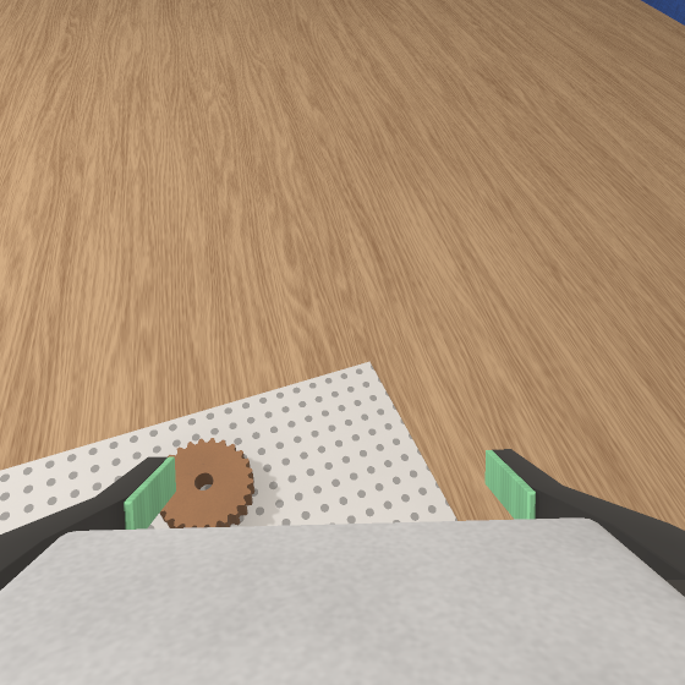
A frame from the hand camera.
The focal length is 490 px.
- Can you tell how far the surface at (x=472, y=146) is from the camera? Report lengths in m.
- 0.457 m.
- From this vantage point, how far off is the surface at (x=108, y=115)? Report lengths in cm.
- 44.0 cm.
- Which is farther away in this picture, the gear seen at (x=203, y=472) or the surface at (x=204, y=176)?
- The surface at (x=204, y=176).
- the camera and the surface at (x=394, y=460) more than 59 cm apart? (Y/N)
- N.
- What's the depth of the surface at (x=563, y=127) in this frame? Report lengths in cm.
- 49.5 cm.
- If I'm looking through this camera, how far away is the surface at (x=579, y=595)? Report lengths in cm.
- 4.2 cm.
